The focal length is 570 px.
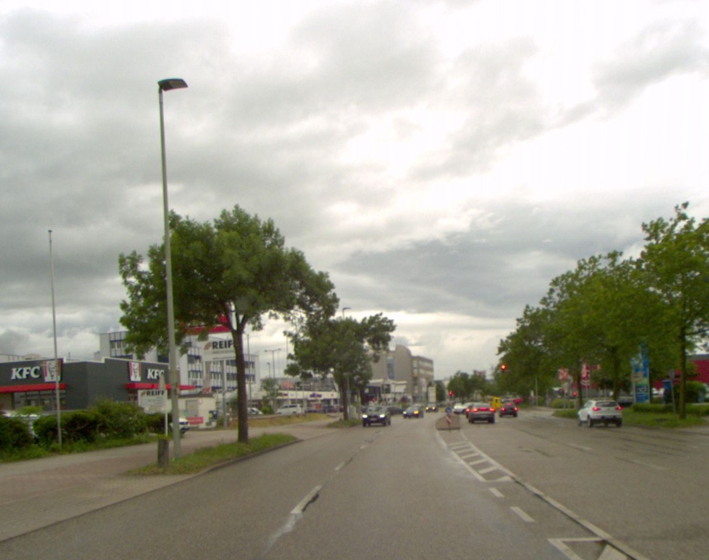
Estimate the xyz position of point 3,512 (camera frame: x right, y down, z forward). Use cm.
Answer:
(-569, 373, 892)

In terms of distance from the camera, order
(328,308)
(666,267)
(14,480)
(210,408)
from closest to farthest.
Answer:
(14,480) < (328,308) < (666,267) < (210,408)

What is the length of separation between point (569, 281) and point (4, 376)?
51842mm

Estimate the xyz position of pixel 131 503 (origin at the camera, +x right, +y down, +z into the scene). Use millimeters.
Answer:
(-4061, 4029, 9981)

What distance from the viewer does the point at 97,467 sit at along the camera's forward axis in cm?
1583

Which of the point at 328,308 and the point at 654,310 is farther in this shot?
the point at 654,310

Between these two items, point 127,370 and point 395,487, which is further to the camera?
point 127,370

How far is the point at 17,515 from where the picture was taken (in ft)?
28.7

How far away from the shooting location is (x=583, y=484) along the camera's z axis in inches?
420

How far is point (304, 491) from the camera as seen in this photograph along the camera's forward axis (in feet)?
35.9

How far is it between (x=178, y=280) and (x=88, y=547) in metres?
11.7

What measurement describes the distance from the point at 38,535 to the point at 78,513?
1705 mm

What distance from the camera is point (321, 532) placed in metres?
7.19

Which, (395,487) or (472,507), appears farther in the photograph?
(395,487)

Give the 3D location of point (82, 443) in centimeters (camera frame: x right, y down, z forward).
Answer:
(-1011, 605, 2096)

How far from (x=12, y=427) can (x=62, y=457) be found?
76.0 inches

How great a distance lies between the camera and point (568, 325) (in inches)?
1855

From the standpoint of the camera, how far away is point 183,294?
18.0m

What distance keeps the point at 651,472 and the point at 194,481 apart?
417 inches

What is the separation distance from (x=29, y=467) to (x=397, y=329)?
3456 cm

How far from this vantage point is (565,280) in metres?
53.5

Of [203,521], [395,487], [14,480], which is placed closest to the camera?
[203,521]

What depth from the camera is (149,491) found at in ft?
37.2
